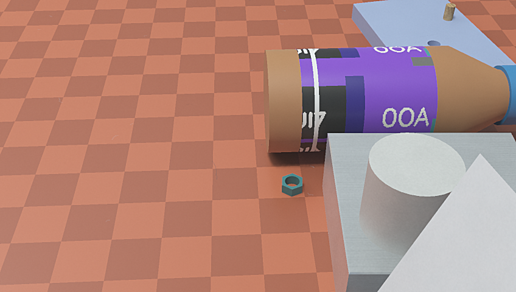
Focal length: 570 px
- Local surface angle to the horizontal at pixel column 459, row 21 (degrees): 0 degrees
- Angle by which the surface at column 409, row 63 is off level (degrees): 16 degrees
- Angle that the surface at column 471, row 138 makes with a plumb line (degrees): 90 degrees
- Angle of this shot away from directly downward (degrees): 50 degrees
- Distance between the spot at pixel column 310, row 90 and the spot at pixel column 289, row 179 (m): 0.045 m
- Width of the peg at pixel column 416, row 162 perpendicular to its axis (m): 0.032 m
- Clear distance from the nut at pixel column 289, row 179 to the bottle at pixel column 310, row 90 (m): 0.011 m
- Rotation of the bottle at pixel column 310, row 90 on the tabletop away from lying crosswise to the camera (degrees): 3 degrees
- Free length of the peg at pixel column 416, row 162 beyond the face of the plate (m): 0.030 m
